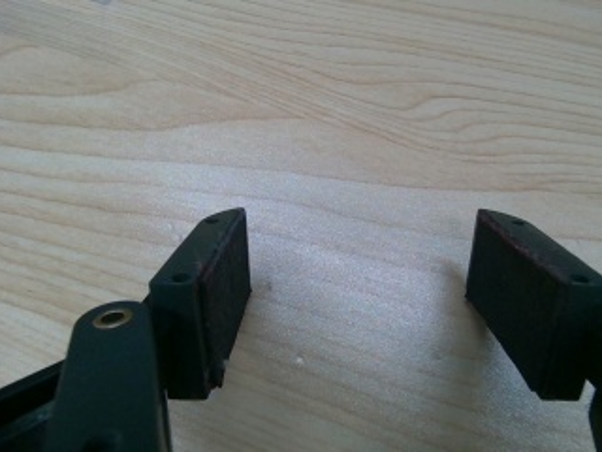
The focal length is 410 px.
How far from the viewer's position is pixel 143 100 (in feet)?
0.48

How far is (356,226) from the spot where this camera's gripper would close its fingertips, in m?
0.01

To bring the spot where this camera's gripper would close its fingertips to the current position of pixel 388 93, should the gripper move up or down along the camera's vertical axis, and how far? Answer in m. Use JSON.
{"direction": "up", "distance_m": 0.055}

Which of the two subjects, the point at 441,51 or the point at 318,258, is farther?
the point at 441,51

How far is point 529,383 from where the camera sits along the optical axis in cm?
7.2

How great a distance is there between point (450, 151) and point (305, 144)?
0.05 meters

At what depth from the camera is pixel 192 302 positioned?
0.07 m

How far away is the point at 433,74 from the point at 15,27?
0.16 meters

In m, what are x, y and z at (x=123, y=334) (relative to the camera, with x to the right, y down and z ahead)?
(-0.026, 0.016, 0.062)

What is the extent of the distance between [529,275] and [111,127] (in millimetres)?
133

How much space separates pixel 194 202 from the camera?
0.13 meters

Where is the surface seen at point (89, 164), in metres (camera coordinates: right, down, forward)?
(-0.067, -0.020, 0.134)

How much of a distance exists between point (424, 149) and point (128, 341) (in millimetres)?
108

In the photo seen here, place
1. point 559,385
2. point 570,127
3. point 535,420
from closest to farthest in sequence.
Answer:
1. point 559,385
2. point 535,420
3. point 570,127

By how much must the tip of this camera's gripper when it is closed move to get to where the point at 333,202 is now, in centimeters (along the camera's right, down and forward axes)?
(-0.6, -1.4, 1.4)

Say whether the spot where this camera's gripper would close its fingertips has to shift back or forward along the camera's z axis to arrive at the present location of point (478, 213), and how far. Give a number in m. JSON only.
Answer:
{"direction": "back", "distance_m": 0.020}

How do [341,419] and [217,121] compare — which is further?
[217,121]

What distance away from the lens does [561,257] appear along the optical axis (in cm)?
7.0

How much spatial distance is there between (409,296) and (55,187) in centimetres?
11.2

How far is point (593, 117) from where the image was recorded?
140 mm

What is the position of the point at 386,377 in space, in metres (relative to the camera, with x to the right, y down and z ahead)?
(0.021, 0.038, 0.101)

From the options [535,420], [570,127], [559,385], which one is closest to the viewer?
[559,385]

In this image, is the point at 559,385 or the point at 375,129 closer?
the point at 559,385

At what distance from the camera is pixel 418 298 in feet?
0.36

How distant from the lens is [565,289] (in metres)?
0.06

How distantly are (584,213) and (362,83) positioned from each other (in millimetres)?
86

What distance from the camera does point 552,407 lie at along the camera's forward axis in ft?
0.31
